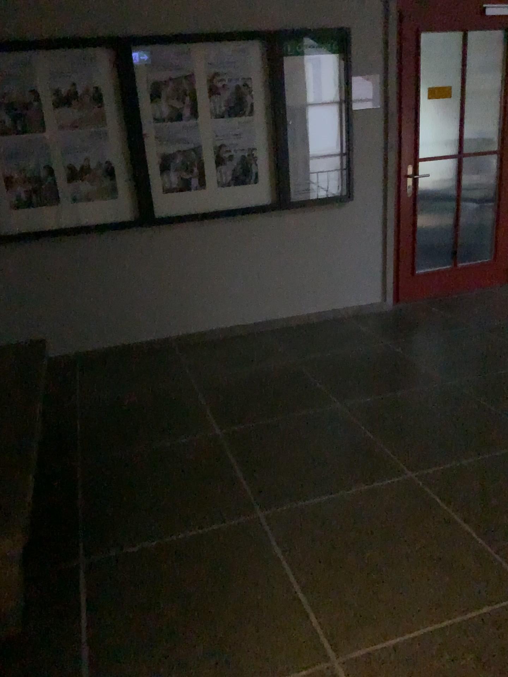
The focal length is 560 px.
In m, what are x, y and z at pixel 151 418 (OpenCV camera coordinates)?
(-0.55, 0.47, 3.05)

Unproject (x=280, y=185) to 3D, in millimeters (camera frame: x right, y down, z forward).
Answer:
(195, -1034, 3977)

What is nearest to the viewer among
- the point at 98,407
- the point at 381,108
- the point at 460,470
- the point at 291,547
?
the point at 291,547

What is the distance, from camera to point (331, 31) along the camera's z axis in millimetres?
3750

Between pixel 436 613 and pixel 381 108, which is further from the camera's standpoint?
pixel 381 108

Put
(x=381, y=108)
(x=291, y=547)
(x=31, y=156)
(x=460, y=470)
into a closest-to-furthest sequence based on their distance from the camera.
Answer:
(x=291, y=547) < (x=460, y=470) < (x=31, y=156) < (x=381, y=108)

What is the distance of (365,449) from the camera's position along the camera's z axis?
8.49 ft

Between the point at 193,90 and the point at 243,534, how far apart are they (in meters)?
2.78

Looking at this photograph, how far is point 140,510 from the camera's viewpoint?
228cm

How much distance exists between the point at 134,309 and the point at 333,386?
153 centimetres

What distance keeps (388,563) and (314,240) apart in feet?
8.84

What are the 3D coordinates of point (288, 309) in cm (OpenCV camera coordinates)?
(27, -16, 427)

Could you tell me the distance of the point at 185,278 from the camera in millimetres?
3971

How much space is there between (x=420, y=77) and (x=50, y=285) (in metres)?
3.07

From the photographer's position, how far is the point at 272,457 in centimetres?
258

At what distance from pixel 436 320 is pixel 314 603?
9.29ft

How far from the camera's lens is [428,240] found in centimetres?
472

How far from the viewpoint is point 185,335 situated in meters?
4.09

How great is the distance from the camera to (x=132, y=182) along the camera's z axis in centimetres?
363

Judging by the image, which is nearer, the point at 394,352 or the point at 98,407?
the point at 98,407

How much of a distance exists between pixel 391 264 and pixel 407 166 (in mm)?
739

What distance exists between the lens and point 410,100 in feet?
13.4

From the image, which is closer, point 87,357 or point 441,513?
point 441,513
